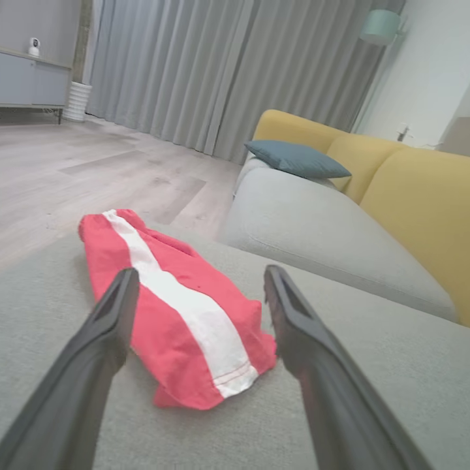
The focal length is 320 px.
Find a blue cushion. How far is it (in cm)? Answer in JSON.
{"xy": [296, 158], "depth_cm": 175.7}
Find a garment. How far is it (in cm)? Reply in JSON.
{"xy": [203, 348], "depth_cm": 26.2}
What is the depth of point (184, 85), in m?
3.674
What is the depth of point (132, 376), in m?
0.255
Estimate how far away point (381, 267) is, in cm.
73.8
